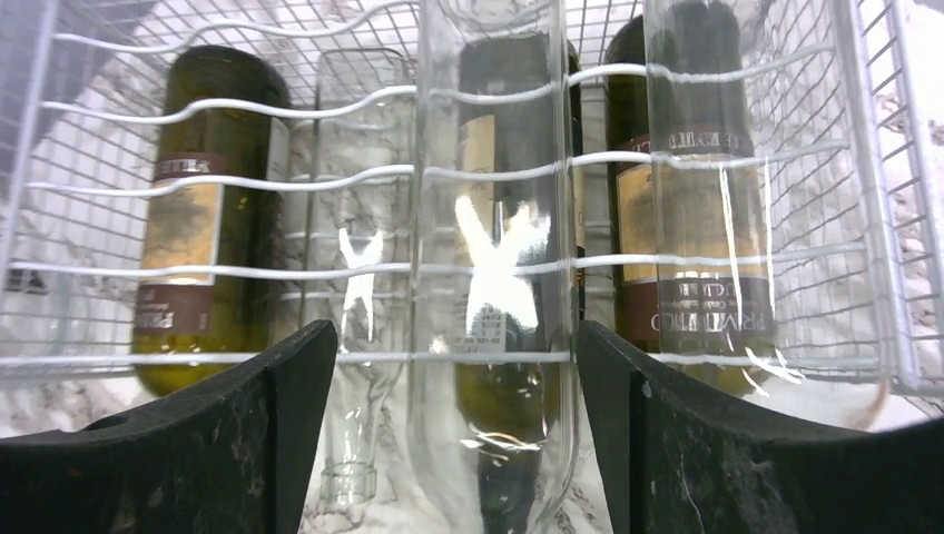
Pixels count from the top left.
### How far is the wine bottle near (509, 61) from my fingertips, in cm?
~15.0 cm

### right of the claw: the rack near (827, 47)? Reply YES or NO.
YES

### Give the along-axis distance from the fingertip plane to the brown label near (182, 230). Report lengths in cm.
~10.2 cm

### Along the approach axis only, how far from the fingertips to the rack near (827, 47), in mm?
~103 mm

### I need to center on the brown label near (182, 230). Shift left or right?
left

